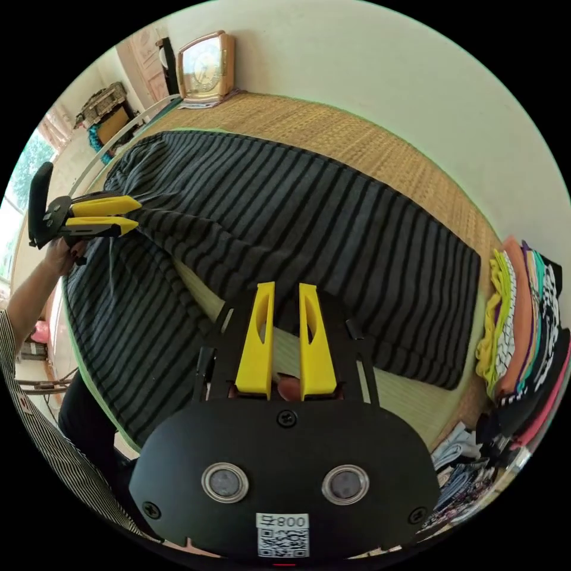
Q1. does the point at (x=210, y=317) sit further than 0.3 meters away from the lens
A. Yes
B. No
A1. B

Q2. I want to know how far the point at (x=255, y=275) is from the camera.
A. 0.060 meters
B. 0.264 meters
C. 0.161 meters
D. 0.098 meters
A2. C

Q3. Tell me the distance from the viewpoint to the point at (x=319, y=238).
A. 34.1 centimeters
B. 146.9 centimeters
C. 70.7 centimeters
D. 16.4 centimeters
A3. D

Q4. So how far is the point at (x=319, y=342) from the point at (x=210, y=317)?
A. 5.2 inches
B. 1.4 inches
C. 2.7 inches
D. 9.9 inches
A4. A

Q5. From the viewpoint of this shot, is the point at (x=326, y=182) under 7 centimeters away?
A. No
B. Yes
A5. A

